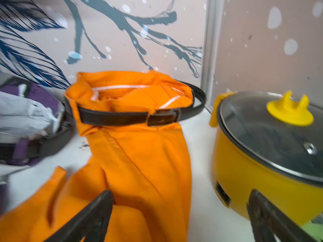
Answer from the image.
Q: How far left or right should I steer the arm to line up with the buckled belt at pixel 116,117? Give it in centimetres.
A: Left 13.2 centimetres
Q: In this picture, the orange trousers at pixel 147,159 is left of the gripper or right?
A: Left
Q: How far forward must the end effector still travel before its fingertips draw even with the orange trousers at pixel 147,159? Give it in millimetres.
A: Approximately 109 millimetres
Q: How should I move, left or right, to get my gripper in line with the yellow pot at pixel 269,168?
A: Right
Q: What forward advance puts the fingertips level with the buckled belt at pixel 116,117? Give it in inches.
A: Approximately 7.3 inches
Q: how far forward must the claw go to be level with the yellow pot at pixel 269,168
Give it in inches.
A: Approximately 1.2 inches
